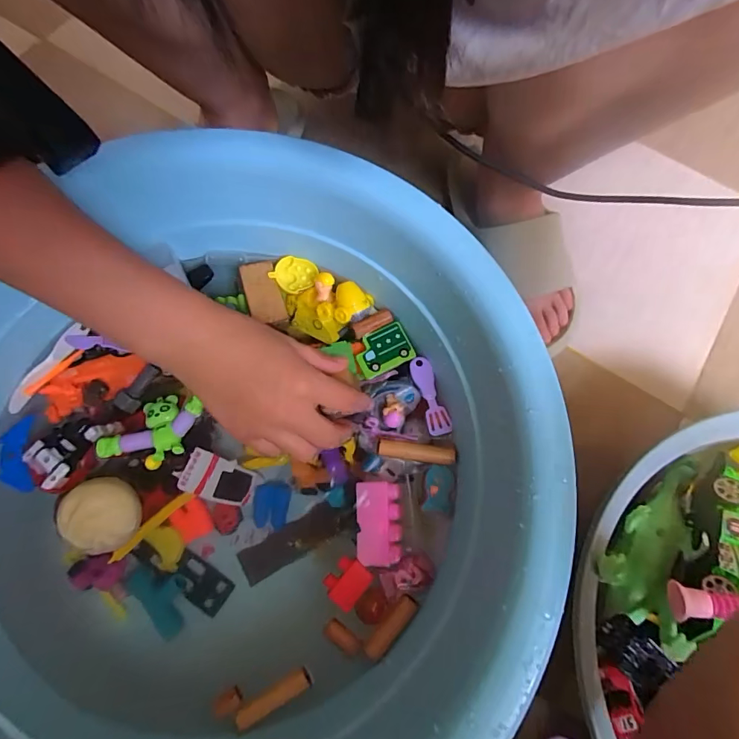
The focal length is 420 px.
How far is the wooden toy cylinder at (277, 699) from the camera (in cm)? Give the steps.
Opposite edges: (235, 725), (309, 674)
Actual size ≈ 6.1 cm
Size in pixels = √((309 - 235)² + (725 - 674)²) = 90 px
Distance = focal length · actual size / size in pixels = 420 · 6.1 / 90 = 28.5 cm
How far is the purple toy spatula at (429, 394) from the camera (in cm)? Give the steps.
Opposite edges: (417, 356), (442, 436)
Actual size ≈ 7.0 cm
Size in pixels = √((442 - 417)² + (436 - 356)²) = 84 px
Distance = focal length · actual size / size in pixels = 420 · 7.0 / 84 = 35.0 cm
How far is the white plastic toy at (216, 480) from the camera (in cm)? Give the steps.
Opposite edges: (184, 467), (251, 492)
Actual size ≈ 6.0 cm
Size in pixels = √((251 - 184)² + (492 - 467)²) = 72 px
Distance = focal length · actual size / size in pixels = 420 · 6.0 / 72 = 35.0 cm
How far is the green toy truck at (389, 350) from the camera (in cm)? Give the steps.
Opposite edges: (358, 373), (413, 345)
Actual size ≈ 5.3 cm
Size in pixels = √((413 - 358)² + (373 - 345)²) = 62 px
Distance = focal length · actual size / size in pixels = 420 · 5.3 / 62 = 35.9 cm
